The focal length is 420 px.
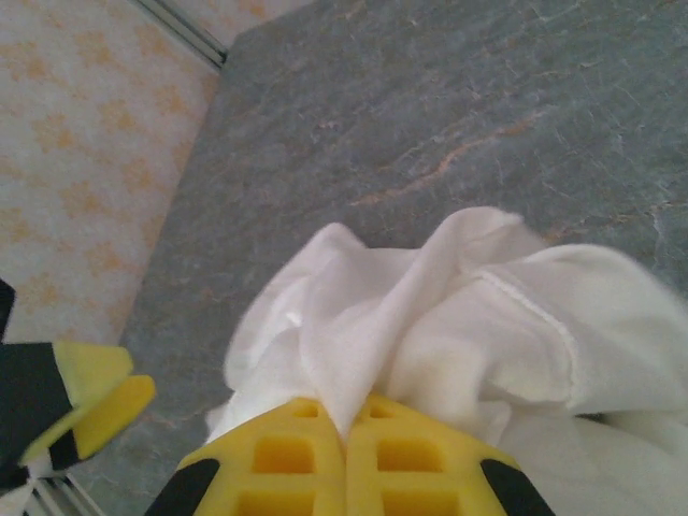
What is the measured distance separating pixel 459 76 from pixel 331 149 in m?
0.148

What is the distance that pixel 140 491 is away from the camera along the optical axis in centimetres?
45.2

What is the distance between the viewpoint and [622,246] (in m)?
0.257

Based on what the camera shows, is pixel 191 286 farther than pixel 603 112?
Yes

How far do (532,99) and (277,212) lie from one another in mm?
277

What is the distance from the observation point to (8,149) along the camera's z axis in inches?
21.51

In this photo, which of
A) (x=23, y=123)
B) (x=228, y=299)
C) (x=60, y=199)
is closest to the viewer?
(x=228, y=299)

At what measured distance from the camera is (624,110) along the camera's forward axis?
28.5 centimetres

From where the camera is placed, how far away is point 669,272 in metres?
0.239

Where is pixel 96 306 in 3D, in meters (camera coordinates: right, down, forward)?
(-0.388, 0.081, 0.642)

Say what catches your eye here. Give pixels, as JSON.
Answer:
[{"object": "t-shirt", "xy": [430, 312]}]

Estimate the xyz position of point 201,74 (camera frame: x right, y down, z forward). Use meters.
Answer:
(-0.262, -0.321, 0.746)

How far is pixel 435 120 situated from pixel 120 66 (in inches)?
20.92

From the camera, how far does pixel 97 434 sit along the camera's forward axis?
0.941 ft

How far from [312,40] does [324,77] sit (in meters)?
0.084

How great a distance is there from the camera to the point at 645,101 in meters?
0.278

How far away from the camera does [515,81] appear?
344mm

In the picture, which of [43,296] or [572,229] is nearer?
[572,229]
